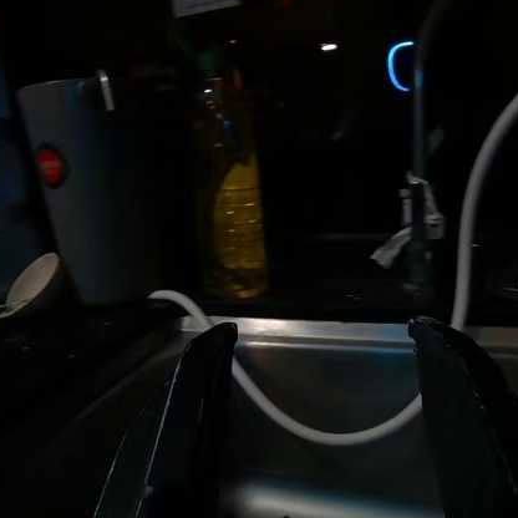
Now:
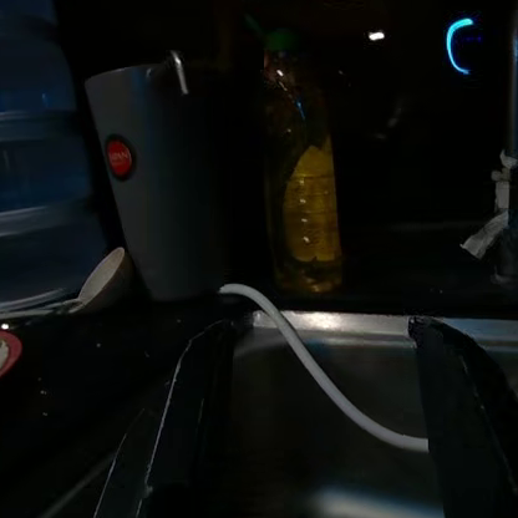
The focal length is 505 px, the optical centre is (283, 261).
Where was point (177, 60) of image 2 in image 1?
[103, 78]
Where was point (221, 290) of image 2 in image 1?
[150, 296]
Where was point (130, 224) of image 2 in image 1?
[61, 231]
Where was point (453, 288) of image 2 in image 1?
[367, 295]
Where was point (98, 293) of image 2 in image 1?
[34, 297]
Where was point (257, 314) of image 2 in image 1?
[185, 319]
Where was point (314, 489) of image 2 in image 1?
[237, 485]
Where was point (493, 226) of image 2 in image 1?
[399, 238]
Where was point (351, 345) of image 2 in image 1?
[273, 348]
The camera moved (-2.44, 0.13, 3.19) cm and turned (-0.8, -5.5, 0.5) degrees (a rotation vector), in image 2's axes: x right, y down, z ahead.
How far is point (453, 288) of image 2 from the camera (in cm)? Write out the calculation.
Same point in image 1: (367, 295)
Lens distortion: small
Without the rotation = (367, 295) rotated by (0.8, 5.5, -0.5) degrees = (418, 288)
Parallax in x = 418 − 453 = -35 px
Pixels from centre = 418 − 283 = 135 px
Depth = (focal length × move right − pixels from centre × move ahead) ÷ parallax = (505 × (-2.44) − 135 × 3.19) ÷ (-35) = (-1232.2 − 430.65) ÷ (-35) = -1662.85 ÷ (-35) = 47.5 cm
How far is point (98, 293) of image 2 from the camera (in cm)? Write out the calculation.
Same point in image 1: (34, 297)
Lens distortion: small
Without the rotation = (34, 297) rotated by (0.8, 5.5, -0.5) degrees = (92, 290)
Parallax in x = 92 − 98 = -6 px, too small to triangulate
Depth ≈ 50.7 cm
